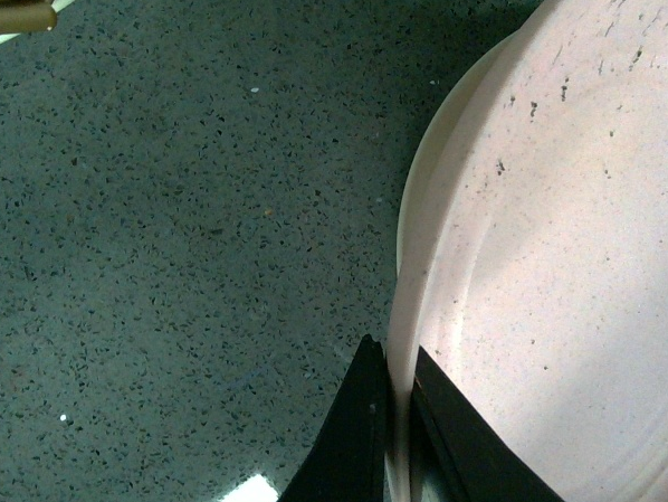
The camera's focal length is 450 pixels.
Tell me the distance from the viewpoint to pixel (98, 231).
7.8 in
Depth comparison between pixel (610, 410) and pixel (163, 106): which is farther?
pixel (163, 106)
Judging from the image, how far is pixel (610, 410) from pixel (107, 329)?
8.0 in
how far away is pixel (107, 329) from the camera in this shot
7.9 in
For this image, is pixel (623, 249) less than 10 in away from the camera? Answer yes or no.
yes
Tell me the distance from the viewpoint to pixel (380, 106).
8.5 in
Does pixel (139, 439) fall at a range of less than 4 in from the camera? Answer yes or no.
no
